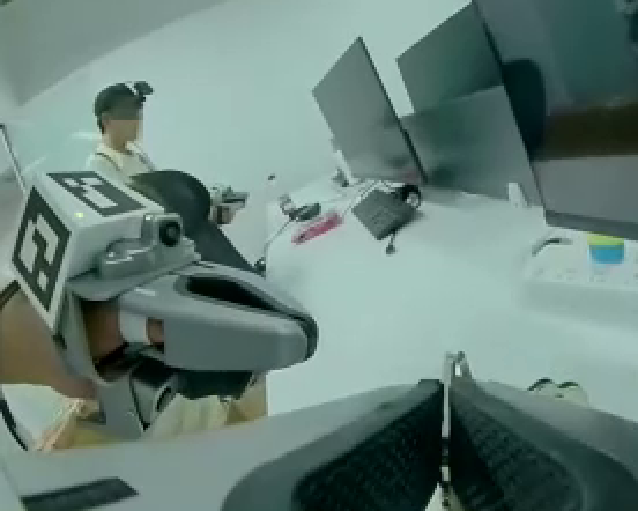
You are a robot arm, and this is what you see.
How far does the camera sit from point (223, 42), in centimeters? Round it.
It's 282 centimeters away.
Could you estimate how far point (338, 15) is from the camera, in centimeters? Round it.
Somewhere near 285 centimeters.
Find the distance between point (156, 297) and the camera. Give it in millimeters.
Around 202 millimeters.
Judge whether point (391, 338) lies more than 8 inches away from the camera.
Yes.
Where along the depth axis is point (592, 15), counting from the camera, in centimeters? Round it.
I'd say 15 centimeters.
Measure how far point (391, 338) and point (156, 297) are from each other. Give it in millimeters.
~360 millimeters
